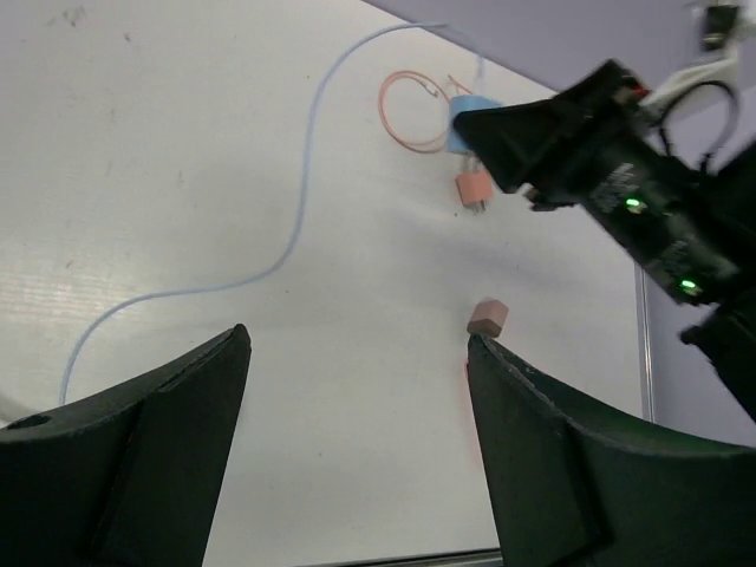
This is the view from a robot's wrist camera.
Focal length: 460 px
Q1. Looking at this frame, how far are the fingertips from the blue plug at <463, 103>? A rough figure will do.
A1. 27 cm

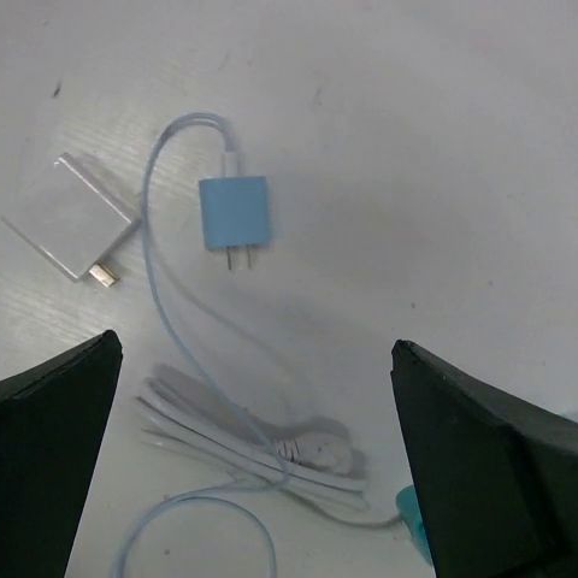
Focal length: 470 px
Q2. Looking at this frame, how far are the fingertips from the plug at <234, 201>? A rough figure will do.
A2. 16 cm

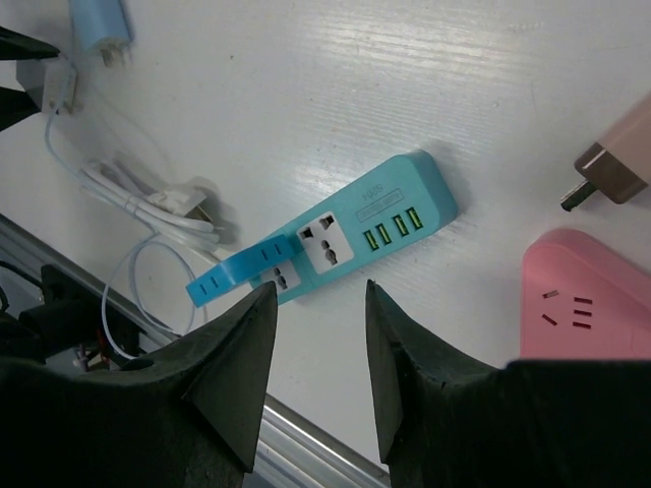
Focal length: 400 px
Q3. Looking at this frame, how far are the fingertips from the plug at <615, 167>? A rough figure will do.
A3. 13 cm

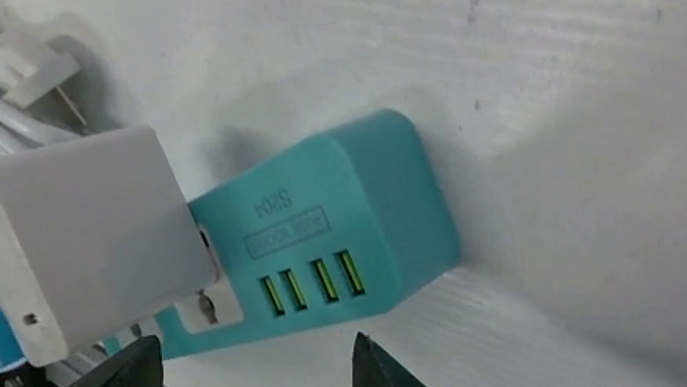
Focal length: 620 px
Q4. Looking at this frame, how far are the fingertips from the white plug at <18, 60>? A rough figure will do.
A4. 16 cm

